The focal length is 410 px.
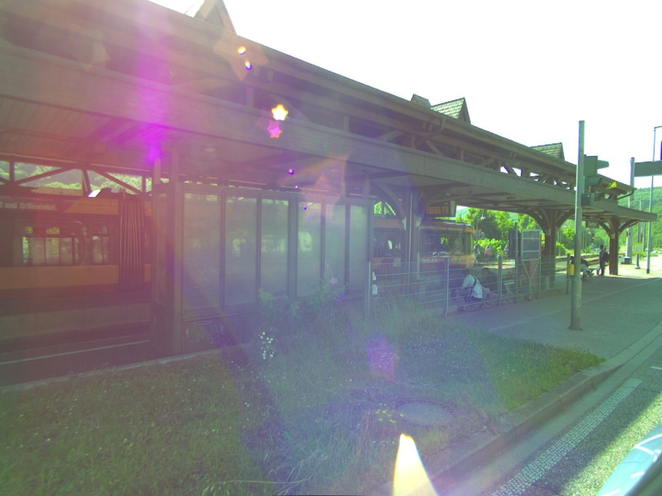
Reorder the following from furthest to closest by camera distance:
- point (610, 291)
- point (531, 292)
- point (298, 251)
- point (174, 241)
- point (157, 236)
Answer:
point (610, 291)
point (531, 292)
point (298, 251)
point (157, 236)
point (174, 241)

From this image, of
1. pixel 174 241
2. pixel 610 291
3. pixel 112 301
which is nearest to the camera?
pixel 174 241

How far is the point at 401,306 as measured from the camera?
7365 mm

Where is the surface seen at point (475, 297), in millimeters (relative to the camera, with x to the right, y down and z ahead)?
(3526, 1170, 10205)

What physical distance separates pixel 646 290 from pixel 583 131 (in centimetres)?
990

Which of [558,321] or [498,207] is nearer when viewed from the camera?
[558,321]

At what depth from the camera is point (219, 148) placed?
614 cm

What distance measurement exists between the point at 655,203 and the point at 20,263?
111ft

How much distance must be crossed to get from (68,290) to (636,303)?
1607 cm

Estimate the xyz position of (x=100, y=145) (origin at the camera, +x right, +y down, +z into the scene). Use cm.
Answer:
(-331, -142, 578)

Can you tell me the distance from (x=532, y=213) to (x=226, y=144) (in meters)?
16.1

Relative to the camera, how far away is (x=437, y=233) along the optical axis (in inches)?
1017

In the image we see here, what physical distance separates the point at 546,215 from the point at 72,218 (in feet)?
57.1

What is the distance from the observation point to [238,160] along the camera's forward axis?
7.27m

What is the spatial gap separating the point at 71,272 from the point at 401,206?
9.86 m

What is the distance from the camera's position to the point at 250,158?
6.97 m

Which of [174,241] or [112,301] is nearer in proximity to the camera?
[174,241]

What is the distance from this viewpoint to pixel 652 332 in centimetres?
773

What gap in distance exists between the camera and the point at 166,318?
452 inches

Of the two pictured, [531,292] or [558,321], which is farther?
[531,292]

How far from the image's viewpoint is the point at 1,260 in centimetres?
1096

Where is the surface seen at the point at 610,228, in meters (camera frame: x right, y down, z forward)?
(16.46, -1.12, 24.79)

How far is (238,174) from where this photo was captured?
8.86m
